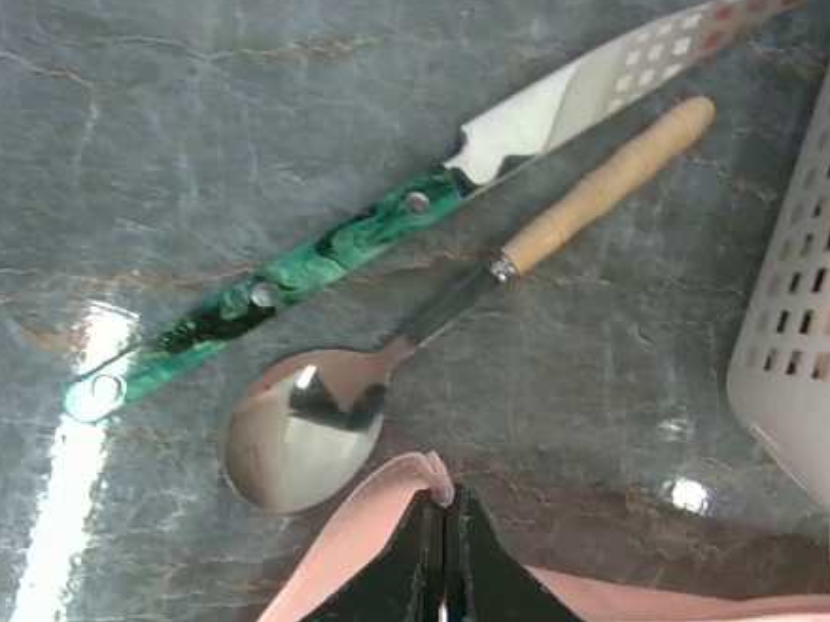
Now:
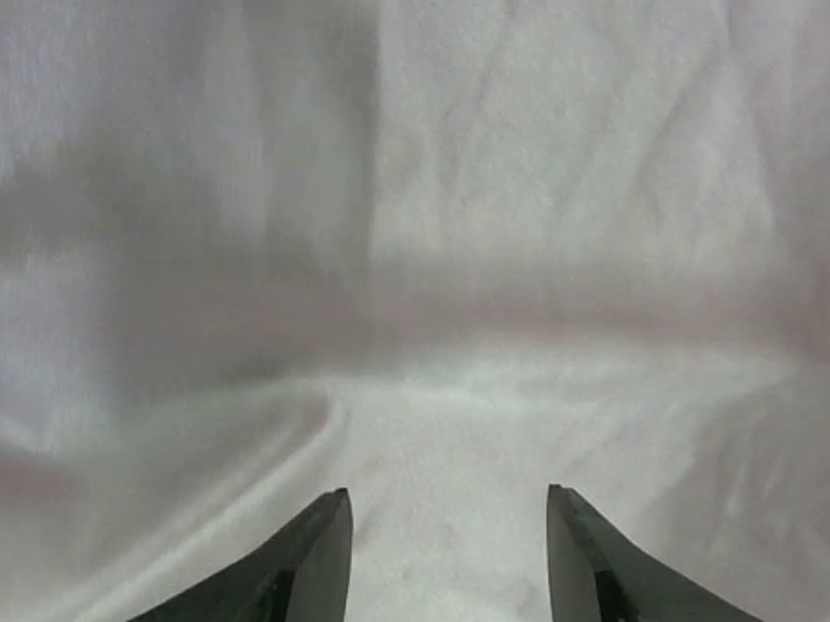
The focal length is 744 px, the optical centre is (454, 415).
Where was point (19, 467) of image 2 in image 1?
out of view
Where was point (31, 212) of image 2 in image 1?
out of view
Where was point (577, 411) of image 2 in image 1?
out of view
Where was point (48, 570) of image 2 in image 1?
out of view
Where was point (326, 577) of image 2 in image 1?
on the gripper
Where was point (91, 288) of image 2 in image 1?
out of view
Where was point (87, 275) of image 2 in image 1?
out of view
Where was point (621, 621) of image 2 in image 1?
on the gripper
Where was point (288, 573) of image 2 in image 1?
on the gripper
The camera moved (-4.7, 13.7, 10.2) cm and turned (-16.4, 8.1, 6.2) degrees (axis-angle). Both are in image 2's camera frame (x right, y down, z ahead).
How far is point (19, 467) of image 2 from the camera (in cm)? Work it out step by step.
In image 1: out of view, so can't triangulate
Depth ≈ 15.5 cm
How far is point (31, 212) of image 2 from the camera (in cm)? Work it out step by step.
In image 1: out of view, so can't triangulate
Depth ≈ 13.7 cm
